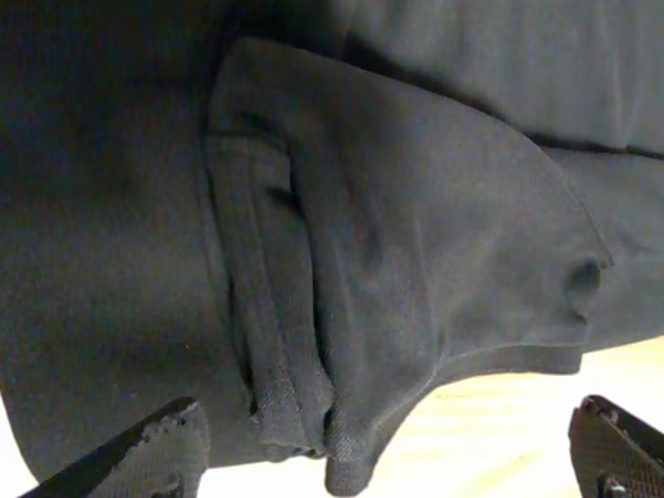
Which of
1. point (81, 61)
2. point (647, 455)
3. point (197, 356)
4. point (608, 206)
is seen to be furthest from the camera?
point (608, 206)

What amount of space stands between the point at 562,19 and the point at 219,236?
0.188 metres

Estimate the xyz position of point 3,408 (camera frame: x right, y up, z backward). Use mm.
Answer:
(-95, -46, -156)

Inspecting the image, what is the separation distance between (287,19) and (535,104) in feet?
0.397

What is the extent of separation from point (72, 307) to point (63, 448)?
44 mm

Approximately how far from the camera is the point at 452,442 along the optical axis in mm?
227

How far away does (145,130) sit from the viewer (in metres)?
0.156

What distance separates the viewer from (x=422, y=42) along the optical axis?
7.64 inches

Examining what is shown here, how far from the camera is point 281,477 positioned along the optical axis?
19.4 cm

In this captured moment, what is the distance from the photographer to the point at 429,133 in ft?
0.591

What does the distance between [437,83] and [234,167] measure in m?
0.095

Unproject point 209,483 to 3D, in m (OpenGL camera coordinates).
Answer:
(-0.043, -0.084, -0.183)

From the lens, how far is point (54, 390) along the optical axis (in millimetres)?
158

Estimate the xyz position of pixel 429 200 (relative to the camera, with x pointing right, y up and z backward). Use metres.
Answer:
(0.037, 0.018, -0.185)

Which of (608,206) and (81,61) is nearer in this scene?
(81,61)

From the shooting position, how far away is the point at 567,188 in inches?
8.63

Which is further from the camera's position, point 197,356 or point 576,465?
point 197,356

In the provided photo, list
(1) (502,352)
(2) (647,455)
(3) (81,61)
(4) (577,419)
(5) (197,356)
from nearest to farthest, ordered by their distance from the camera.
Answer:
(2) (647,455), (4) (577,419), (3) (81,61), (5) (197,356), (1) (502,352)

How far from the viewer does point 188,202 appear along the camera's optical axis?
0.164m

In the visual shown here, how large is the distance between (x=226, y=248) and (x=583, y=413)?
110mm

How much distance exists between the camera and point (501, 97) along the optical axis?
0.213m

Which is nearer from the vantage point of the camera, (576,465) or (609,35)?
(576,465)

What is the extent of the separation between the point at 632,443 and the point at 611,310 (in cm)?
22.1
